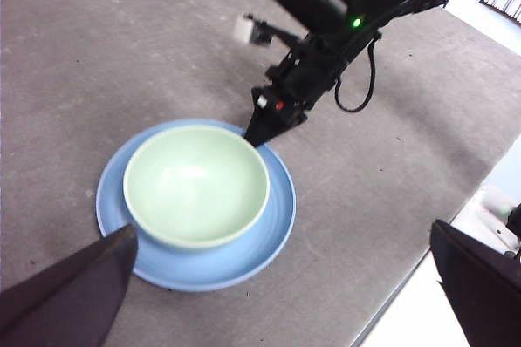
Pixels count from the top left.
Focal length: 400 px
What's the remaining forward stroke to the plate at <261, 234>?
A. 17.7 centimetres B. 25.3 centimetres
B
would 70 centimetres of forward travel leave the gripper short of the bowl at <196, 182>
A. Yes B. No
B
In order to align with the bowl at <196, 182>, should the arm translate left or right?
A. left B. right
A
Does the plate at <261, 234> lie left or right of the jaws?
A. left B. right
A
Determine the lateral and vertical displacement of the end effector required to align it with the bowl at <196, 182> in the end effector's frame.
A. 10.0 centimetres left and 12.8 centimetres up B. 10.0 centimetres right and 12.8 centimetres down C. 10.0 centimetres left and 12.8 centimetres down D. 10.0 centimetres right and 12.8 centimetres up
C
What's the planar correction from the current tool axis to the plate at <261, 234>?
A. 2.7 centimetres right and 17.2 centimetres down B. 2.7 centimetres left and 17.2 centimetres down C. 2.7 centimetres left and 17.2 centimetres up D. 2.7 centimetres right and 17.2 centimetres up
B
